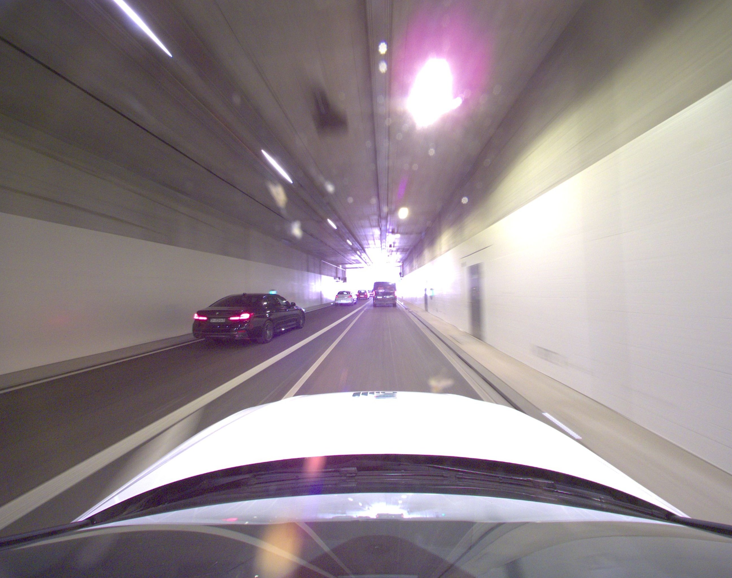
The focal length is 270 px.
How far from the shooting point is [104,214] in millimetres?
7055

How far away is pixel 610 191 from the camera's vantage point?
3206 mm

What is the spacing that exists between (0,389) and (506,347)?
371 inches

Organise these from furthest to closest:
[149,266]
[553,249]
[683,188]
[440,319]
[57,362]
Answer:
1. [440,319]
2. [149,266]
3. [57,362]
4. [553,249]
5. [683,188]

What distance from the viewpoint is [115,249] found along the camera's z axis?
7266 millimetres

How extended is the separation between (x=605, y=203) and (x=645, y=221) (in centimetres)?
59

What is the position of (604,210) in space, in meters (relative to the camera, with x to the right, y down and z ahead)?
(2.83, -0.91, 3.32)

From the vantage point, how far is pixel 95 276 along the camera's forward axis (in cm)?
676

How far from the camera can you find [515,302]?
18.6ft

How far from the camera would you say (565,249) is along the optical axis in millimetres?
4073

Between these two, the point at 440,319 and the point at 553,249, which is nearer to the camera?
the point at 553,249

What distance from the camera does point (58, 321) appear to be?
5972 millimetres

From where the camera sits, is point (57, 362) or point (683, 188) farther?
point (57, 362)

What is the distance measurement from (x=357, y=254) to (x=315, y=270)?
170 inches

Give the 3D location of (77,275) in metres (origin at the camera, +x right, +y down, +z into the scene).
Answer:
(-6.83, -0.27, 6.38)

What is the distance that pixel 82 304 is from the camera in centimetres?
645

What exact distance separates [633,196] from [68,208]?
10289 millimetres

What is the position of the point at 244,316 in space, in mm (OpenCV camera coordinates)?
(-3234, 742, 7015)

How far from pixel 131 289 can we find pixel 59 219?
2.23 metres

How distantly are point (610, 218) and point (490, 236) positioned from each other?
3709mm

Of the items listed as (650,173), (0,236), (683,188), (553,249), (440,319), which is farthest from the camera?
(440,319)

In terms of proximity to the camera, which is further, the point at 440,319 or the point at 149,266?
the point at 440,319

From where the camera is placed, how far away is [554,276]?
4.34 m
